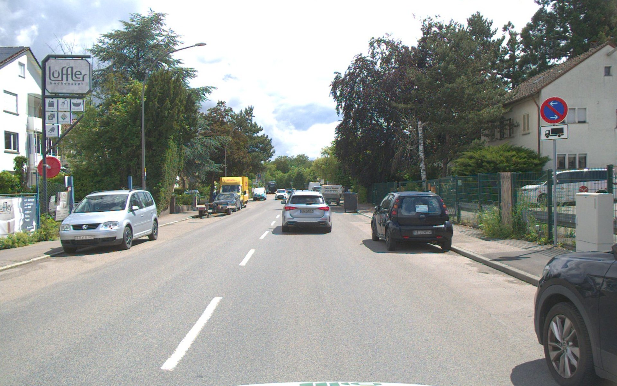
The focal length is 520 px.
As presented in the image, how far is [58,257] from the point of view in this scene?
1362 cm

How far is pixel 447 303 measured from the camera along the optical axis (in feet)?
23.2

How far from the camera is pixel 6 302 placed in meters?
7.52

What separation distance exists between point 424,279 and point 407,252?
12.3 feet

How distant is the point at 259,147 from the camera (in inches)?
2947

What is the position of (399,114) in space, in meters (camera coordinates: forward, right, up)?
(41.86, 6.97, 5.76)

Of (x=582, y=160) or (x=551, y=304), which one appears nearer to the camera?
(x=551, y=304)

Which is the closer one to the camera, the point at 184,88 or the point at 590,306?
the point at 590,306

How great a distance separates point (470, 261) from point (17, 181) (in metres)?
29.8

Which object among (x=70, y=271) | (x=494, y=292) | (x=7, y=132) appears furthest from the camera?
(x=7, y=132)

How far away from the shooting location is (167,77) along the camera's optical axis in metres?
32.3

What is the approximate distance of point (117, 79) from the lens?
3692cm

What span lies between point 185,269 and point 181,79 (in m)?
24.7

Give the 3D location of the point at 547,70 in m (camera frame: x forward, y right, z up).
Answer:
(40.67, 18.33, 8.89)

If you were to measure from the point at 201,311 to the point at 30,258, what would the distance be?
8.63 metres

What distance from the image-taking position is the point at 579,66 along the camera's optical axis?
108ft

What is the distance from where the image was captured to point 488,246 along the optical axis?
1272 cm

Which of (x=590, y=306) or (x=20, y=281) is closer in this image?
(x=590, y=306)

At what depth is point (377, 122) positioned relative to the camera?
4385cm

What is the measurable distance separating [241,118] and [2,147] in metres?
38.2

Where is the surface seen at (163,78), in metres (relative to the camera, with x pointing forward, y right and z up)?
(32.13, -9.28, 6.56)

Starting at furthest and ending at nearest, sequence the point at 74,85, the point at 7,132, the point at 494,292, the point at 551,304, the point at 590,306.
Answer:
the point at 7,132 → the point at 74,85 → the point at 494,292 → the point at 551,304 → the point at 590,306

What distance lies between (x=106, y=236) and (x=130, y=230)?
98 centimetres
